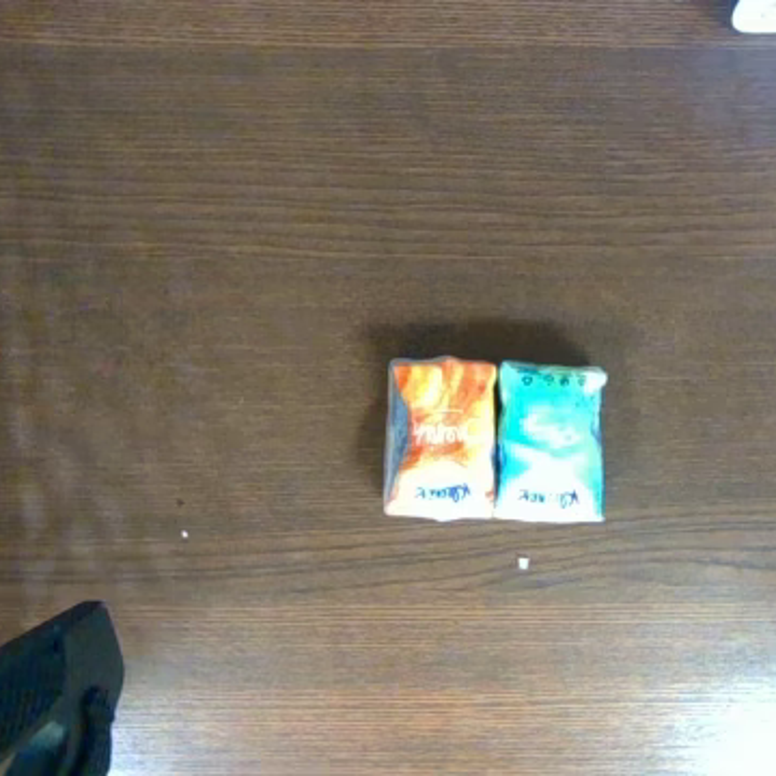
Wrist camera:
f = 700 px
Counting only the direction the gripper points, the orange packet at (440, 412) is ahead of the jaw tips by 22 cm.
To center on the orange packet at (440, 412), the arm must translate left.
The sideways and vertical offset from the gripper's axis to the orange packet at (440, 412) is 1 cm to the left and 8 cm down.
